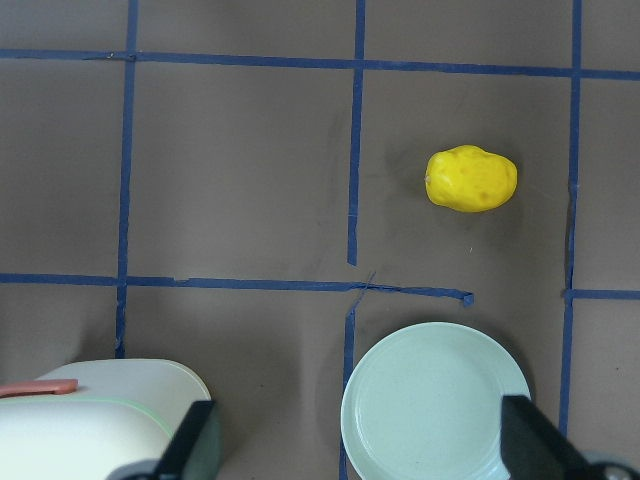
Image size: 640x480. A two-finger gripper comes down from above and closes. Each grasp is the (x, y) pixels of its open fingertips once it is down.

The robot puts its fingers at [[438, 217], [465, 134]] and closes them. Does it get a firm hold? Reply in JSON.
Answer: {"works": true}

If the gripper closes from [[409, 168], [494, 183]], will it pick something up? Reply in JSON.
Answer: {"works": false, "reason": "finger_hits_object"}

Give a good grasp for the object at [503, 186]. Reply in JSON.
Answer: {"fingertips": [[453, 220], [479, 141]]}

